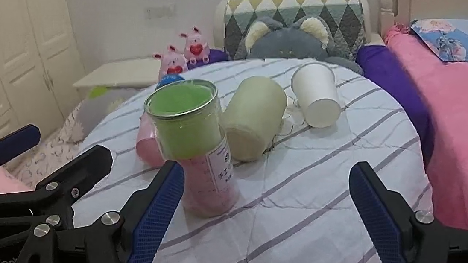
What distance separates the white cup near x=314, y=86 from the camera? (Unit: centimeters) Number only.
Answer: 37.2
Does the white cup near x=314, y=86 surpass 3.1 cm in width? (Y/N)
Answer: Y
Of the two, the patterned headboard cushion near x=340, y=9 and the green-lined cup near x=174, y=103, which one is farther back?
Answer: patterned headboard cushion
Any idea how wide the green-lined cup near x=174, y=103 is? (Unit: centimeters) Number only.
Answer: 5.6
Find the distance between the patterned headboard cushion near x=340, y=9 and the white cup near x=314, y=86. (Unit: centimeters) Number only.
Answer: 89.2
